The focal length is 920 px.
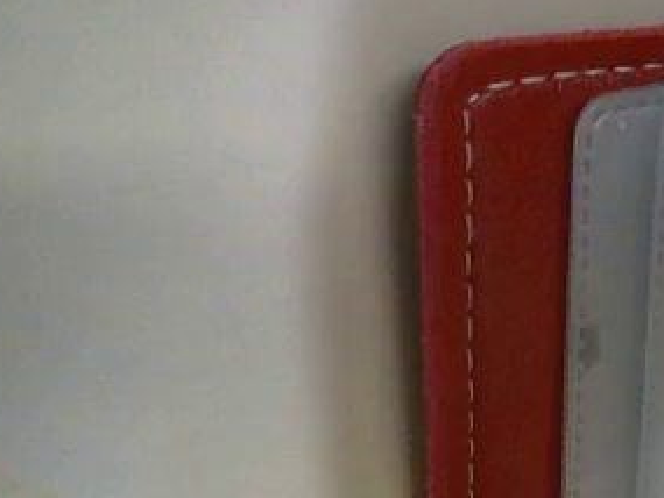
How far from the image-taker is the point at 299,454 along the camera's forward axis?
0.254ft

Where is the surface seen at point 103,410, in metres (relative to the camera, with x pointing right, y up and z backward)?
(-0.016, -0.012, -0.070)

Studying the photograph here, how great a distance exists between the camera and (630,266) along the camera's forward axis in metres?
0.080

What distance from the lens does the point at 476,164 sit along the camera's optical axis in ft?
0.236

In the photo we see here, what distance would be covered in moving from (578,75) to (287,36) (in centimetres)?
2.4

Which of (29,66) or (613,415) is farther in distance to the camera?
(613,415)

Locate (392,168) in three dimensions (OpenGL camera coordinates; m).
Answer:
(0.005, 0.006, -0.073)

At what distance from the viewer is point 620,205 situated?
0.078m

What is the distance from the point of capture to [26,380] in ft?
0.221

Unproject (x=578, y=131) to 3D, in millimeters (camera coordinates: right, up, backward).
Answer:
(20, 10, -74)

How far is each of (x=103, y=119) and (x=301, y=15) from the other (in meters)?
0.015

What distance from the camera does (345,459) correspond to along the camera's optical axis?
79mm

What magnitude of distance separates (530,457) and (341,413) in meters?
0.019

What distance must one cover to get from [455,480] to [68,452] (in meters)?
0.032

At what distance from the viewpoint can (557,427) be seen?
0.270 ft

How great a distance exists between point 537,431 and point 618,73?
33mm

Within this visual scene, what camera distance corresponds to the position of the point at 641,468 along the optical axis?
0.088 meters

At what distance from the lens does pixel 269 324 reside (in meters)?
0.073
